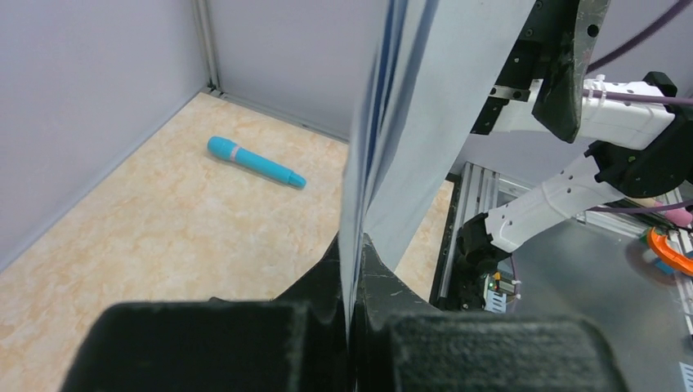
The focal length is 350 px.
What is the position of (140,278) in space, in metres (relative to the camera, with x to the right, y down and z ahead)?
(-0.375, 0.146, 0.618)

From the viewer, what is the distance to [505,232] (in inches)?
22.58

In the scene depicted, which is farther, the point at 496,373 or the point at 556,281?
the point at 556,281

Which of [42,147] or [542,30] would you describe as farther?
[42,147]

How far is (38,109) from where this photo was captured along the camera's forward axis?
57.0 centimetres

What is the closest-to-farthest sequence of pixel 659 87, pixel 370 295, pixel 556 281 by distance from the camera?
pixel 370 295 → pixel 659 87 → pixel 556 281

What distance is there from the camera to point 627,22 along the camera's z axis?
609 mm

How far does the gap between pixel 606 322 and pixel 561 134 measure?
666 mm

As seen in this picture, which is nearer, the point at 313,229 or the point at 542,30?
the point at 542,30

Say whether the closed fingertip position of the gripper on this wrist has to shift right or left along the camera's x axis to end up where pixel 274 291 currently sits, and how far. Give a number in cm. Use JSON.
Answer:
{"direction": "left", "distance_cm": 14.2}

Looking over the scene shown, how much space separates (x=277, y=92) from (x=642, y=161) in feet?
2.676

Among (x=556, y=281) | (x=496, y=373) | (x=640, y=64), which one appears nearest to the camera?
(x=496, y=373)

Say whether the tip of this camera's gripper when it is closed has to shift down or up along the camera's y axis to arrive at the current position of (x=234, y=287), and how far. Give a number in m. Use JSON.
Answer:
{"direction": "down", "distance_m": 0.146}

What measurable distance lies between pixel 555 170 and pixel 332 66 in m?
0.594

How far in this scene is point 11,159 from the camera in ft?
1.830

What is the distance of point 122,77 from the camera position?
705 millimetres

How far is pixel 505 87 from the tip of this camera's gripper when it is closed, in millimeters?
216

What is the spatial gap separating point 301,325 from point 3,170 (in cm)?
75.3

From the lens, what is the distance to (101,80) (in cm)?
66.1

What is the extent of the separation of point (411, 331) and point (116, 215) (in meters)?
0.803

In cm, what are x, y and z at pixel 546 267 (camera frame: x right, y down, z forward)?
(41.9, 15.5, 75.8)

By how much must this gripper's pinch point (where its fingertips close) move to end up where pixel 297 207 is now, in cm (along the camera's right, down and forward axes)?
(-11.7, 0.4, 61.2)

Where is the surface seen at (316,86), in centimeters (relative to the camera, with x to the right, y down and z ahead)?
(-9.2, -28.2, 90.5)

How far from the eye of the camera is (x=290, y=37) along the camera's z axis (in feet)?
2.717

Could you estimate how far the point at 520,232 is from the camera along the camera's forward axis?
560mm

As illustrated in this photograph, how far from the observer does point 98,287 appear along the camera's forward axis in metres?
0.598

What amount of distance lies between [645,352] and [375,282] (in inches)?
33.56
